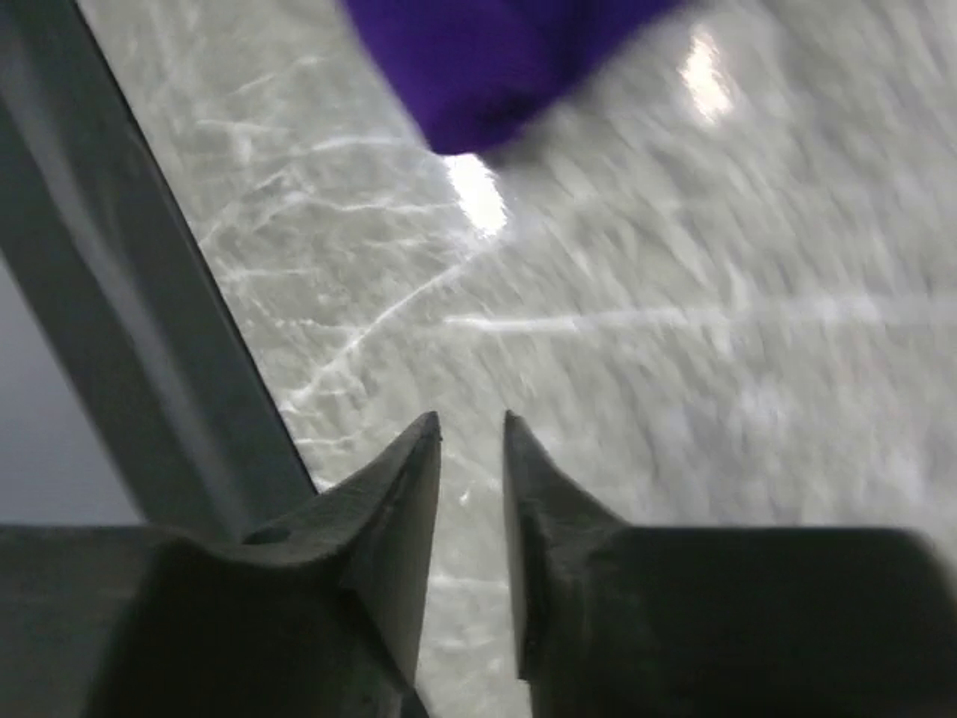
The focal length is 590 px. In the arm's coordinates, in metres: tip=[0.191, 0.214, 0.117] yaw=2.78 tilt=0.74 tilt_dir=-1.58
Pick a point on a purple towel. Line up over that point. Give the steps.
Purple towel: at (473, 66)
Going straight down, the gripper lands at: (556, 355)
Error right in the picture ≈ -0.023 m
Error up in the picture ≈ 0.106 m
Picture right, in the arm's axes = (cos(yaw), sin(yaw)) = (cos(2.78), sin(2.78)) = (-0.935, 0.354)
Picture up, in the arm's axes = (-sin(yaw), cos(yaw)) = (-0.354, -0.935)
Move = error right · picture right + error up · picture up = -0.023 · (-0.935, 0.354) + 0.106 · (-0.354, -0.935) = (-0.016, -0.107) m
Goal = tip + move = (0.191, 0.214) + (-0.016, -0.107) = (0.175, 0.107) m
Length of the move = √((-0.016)² + (-0.107)²) = 0.108 m
Lined up before moving (within 0.02 m)? 0.108 ≥ 0.02, so no
